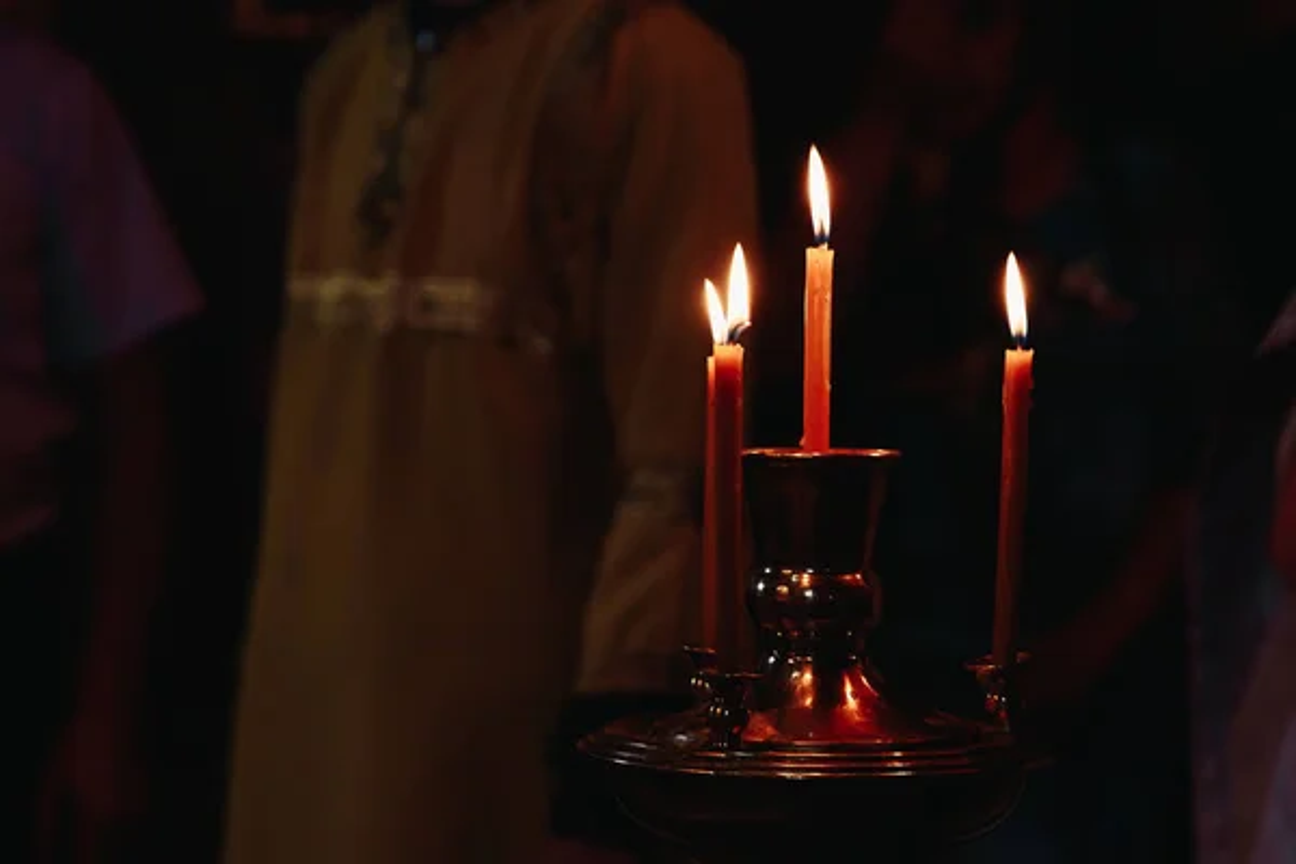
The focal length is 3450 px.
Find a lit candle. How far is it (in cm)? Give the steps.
Pixel: (724, 465)
Edge pixels: (724, 659), (737, 249)
Size in pixels = √((737 - 724)² + (659 - 249)²) = 410 px
Real size ≈ 14.3 cm
Distance = focal length × real size / size in pixels = 3450 × 14.3 / 410 = 120.3 cm
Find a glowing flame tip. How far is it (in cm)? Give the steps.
Pixel: (819, 197)
Edge pixels: (813, 147), (824, 245)
Size in pixels = √((824 - 813)² + (245 - 147)²) = 99 px
Real size ≈ 3.8 cm
Distance = focal length × real size / size in pixels = 3450 × 3.8 / 99 = 132.4 cm
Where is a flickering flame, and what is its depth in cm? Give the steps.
Pixel: (733, 303)
Edge pixels: (722, 344), (741, 245)
Size in pixels = √((741 - 722)² + (344 - 245)²) = 101 px
Real size ≈ 3.7 cm
Distance = focal length × real size / size in pixels = 3450 × 3.7 / 101 = 126.4 cm
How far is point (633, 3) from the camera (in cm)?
197.9
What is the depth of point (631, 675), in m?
1.848
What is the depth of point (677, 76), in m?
1.964
